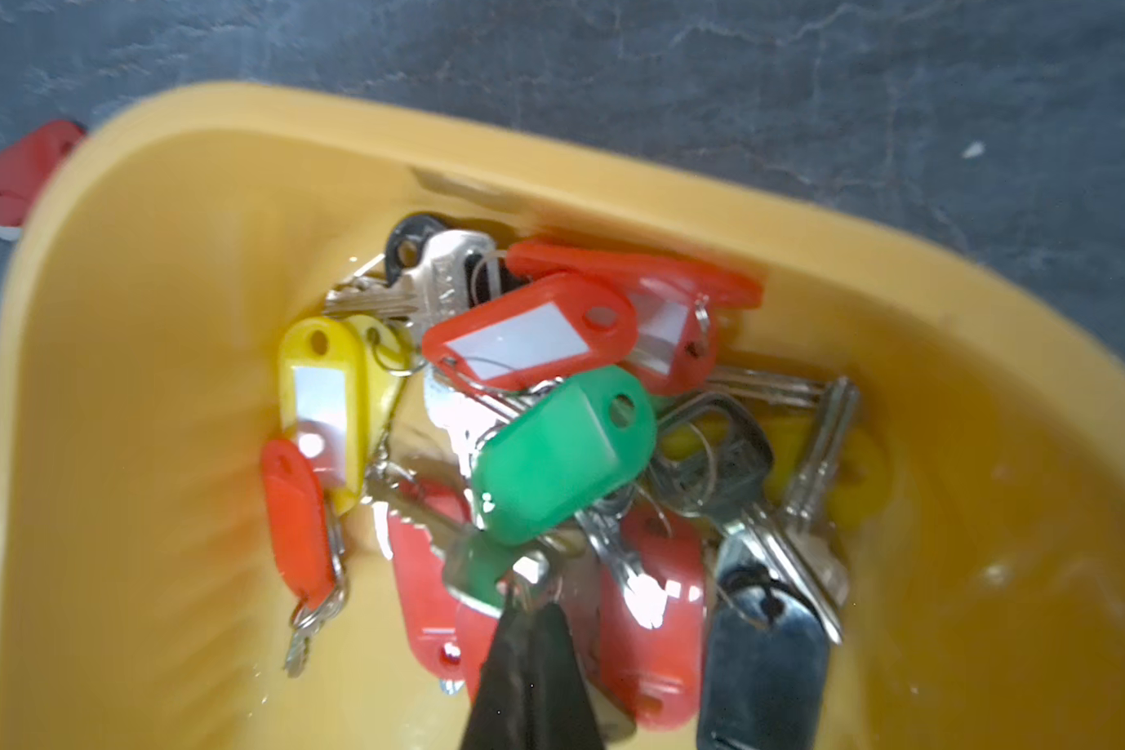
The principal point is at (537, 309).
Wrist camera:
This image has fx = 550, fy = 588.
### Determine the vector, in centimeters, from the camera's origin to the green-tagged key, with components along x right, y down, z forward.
0.9, 2.6, 11.1

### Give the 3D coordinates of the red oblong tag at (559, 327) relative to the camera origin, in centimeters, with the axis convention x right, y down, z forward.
0.6, 0.4, 10.3

